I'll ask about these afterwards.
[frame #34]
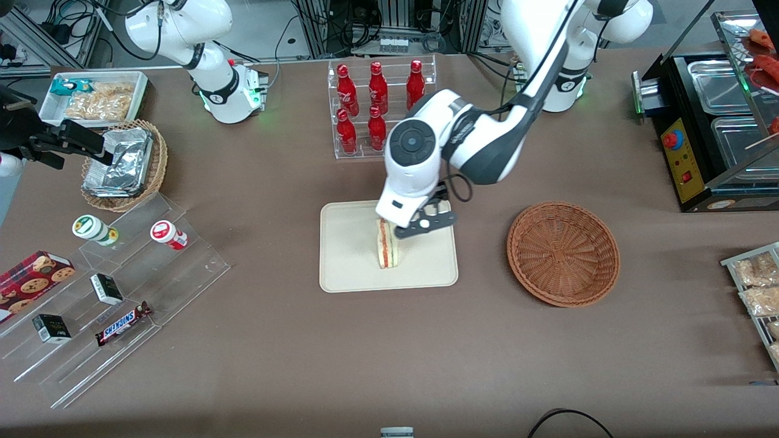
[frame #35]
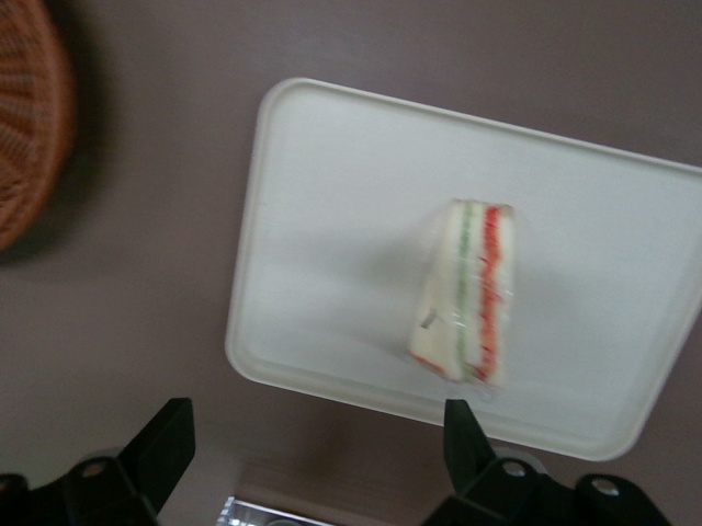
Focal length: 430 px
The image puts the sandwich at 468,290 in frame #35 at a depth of 36 centimetres.
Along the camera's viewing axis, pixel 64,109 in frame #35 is 30 centimetres out.
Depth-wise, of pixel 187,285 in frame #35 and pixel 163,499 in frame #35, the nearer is pixel 163,499 in frame #35.
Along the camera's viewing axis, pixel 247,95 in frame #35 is 33 centimetres out.
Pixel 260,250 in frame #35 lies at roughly 37 centimetres from the camera.
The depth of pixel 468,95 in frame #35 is 32 centimetres.
